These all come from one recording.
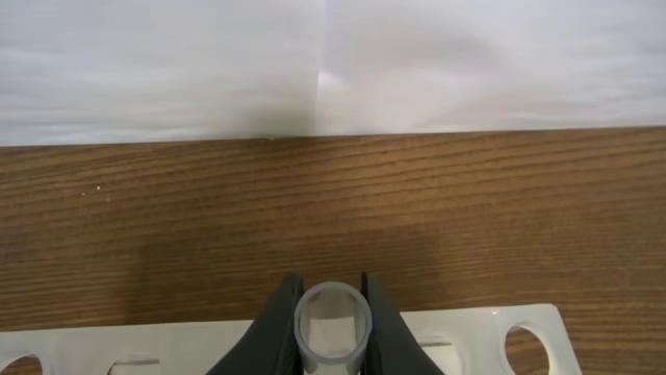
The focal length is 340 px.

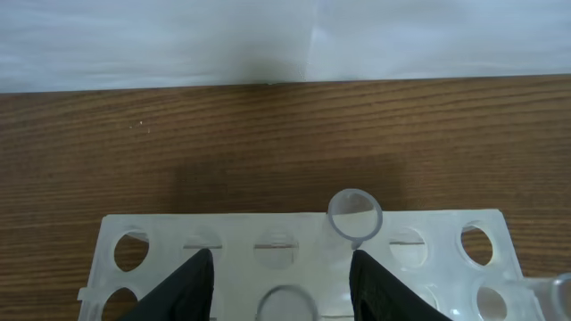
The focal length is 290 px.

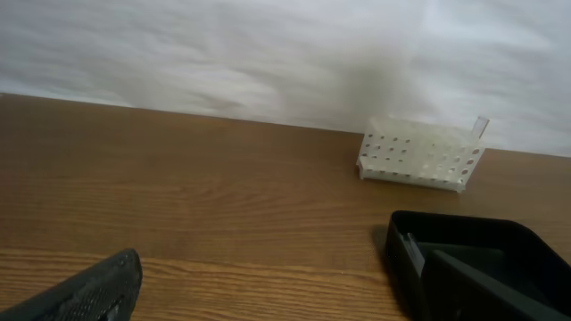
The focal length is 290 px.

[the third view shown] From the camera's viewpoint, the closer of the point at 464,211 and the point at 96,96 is the point at 464,211.
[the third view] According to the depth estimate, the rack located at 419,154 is 47 cm from the camera.
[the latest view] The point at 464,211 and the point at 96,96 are 72 cm apart.
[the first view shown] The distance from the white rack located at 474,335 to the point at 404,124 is 15 cm.
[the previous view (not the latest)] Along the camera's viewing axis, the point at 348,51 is 24 cm out.
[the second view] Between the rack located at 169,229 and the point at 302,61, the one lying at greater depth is the point at 302,61.
